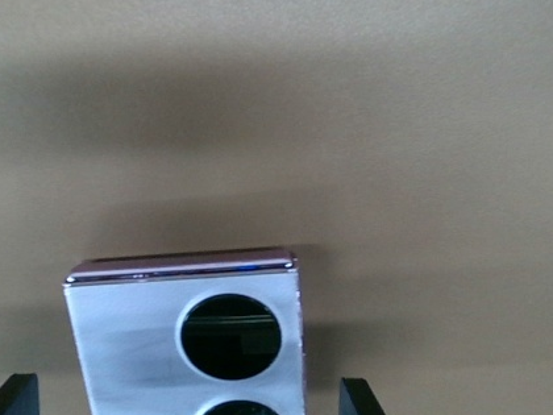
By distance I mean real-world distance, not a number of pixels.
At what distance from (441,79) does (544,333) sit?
97 mm

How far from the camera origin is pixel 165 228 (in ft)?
0.541

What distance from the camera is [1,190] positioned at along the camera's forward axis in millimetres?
156

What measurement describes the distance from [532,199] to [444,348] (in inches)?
2.33

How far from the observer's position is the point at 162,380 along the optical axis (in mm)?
164

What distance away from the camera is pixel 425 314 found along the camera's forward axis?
18.1 cm

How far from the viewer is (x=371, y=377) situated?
0.624 feet

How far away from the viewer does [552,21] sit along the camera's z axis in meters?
0.150

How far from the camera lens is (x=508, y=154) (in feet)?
0.534

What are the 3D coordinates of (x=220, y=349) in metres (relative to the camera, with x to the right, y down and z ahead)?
(-0.018, 0.045, 0.160)

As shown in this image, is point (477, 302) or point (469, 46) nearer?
point (469, 46)

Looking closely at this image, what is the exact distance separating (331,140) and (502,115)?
0.167 ft

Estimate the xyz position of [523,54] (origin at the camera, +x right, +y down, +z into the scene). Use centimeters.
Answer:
(7.0, -4.4, 15.3)

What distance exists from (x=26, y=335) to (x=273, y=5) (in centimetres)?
14.0

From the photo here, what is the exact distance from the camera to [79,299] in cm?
15.3

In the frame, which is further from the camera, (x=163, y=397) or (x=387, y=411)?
(x=387, y=411)

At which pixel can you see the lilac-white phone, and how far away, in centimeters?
[186,369], 16.3 centimeters
